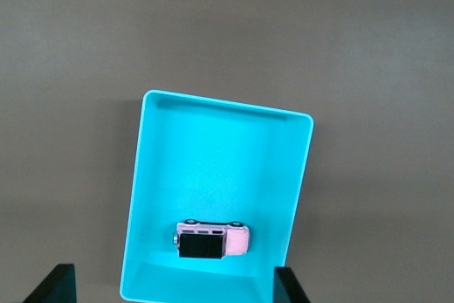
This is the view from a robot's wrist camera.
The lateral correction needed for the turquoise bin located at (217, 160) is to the right.
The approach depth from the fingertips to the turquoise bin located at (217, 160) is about 14.8in.
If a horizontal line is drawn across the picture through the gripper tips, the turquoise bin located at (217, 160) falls above it.
